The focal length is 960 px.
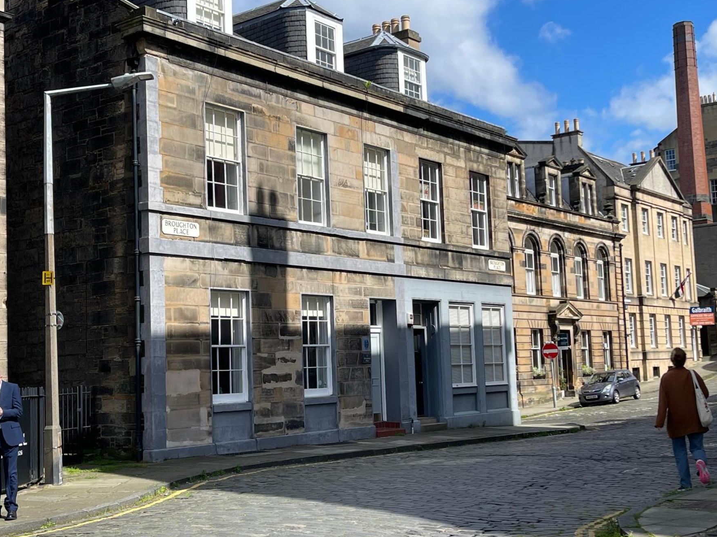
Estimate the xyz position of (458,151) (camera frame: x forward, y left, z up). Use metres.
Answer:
(27.93, -2.92, 3.42)

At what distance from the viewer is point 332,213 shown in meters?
23.1

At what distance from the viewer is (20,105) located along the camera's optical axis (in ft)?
72.0

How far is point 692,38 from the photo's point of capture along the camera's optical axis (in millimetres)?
63717

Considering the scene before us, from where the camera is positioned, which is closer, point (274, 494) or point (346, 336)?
point (274, 494)

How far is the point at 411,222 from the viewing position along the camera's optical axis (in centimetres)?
2560

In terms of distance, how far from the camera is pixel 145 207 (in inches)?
732

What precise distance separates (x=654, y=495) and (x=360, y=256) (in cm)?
1253

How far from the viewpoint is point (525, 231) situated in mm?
44143

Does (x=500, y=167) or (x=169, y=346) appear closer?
(x=169, y=346)

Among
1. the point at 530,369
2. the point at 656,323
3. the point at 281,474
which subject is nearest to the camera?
the point at 281,474

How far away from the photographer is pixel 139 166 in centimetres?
1888

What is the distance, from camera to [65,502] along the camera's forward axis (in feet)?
42.0

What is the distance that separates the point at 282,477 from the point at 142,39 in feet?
30.1

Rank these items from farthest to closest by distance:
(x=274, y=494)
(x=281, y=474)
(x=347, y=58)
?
(x=347, y=58) → (x=281, y=474) → (x=274, y=494)

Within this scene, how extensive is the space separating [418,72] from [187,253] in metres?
11.7

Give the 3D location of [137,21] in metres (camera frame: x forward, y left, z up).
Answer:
(18.82, 4.36, 4.88)

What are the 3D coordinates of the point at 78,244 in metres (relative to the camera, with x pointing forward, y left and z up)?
(20.05, 5.87, 0.51)

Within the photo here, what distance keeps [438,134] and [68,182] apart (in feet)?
36.3

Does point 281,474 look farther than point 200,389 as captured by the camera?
No

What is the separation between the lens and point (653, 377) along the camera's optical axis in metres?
56.3

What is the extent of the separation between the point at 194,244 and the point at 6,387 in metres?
7.83

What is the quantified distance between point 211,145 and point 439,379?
31.7 feet
